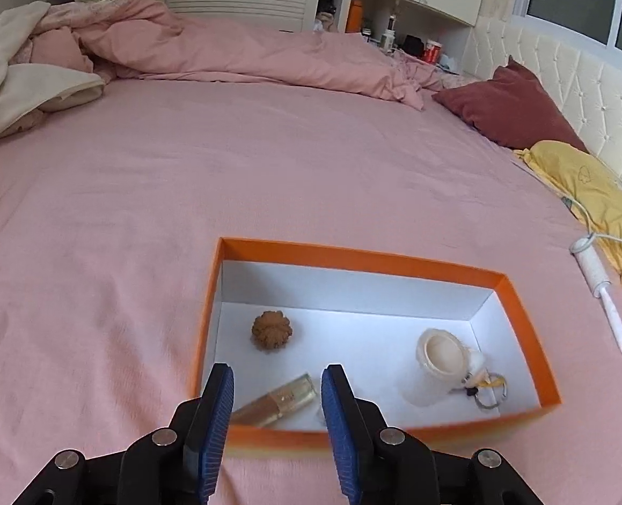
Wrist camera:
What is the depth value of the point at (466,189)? Approximately 496mm.
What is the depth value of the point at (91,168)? Approximately 355mm.
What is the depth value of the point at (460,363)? Approximately 204mm.
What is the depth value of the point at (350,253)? Approximately 227mm.
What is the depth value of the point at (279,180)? Approximately 391mm.
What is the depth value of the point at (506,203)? Approximately 504mm.
